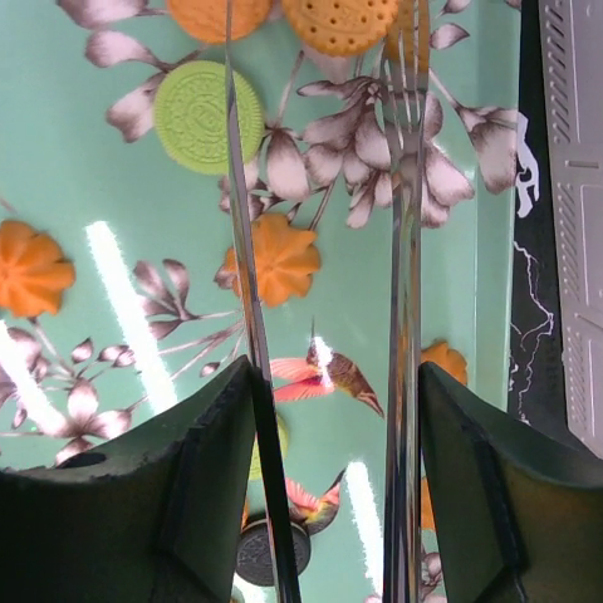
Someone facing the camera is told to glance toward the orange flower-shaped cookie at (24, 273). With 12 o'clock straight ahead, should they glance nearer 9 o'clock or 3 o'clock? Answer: 3 o'clock
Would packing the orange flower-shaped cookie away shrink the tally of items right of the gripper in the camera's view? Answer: no
